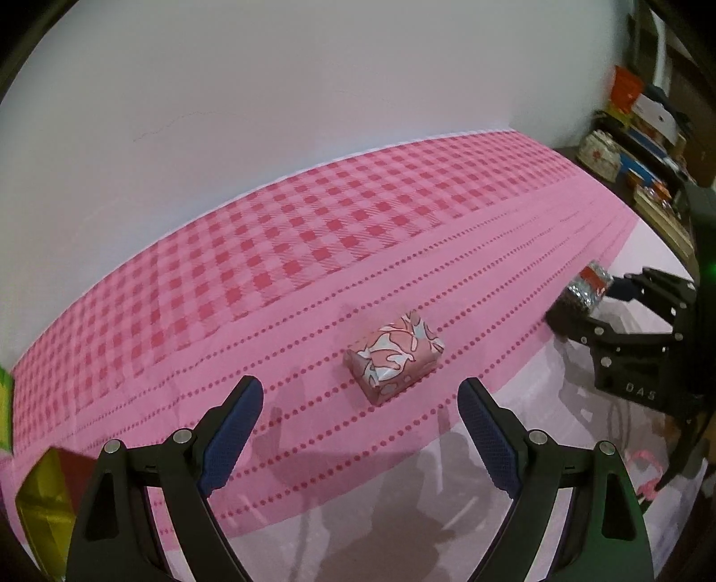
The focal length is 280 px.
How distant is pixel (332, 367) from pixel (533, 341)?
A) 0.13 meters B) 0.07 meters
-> A)
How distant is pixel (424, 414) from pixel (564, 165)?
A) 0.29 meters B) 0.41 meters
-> B)
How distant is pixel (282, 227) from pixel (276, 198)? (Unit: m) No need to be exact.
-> 0.05 meters
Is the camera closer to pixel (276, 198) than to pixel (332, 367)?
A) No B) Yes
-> A)
